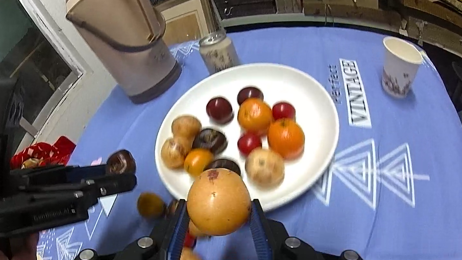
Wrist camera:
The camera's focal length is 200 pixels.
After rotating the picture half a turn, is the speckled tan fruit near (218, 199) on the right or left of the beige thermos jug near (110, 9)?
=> left
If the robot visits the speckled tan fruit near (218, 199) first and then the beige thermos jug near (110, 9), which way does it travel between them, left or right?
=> left
